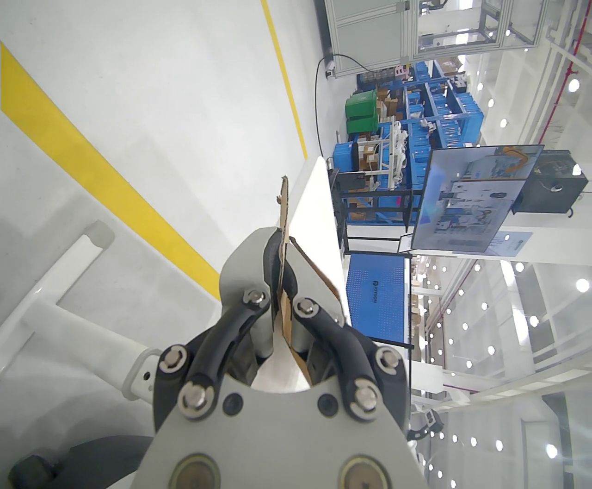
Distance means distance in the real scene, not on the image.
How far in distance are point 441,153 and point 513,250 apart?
160.0cm

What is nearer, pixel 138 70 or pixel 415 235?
pixel 138 70

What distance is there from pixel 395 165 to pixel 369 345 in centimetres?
299.4

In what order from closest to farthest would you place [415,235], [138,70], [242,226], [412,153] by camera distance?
[138,70]
[242,226]
[415,235]
[412,153]

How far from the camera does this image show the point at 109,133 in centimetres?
57.7

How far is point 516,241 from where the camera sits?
2.224 m

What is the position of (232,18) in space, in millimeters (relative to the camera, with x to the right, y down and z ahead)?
(-240, -1090, 980)

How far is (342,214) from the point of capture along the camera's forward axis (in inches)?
116.93

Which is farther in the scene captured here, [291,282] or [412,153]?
[412,153]

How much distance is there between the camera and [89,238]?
0.533 m

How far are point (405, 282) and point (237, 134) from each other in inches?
139.58

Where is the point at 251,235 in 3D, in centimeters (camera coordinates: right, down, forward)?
(-1.8, -0.8, 12.8)

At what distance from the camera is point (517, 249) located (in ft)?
7.534

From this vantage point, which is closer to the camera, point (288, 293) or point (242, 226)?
point (288, 293)

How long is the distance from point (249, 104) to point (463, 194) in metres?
2.052

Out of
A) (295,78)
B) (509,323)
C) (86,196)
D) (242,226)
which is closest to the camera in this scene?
(86,196)

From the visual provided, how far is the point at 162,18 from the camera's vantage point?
2.200 feet

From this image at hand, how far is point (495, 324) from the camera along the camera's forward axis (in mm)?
4289

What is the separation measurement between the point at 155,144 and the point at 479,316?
6.653 metres

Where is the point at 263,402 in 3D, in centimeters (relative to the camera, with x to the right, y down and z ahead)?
(-0.5, 4.1, 5.8)

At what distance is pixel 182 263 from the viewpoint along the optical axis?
2.716 feet

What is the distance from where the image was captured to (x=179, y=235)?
32.08 inches

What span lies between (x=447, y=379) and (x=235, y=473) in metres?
6.231
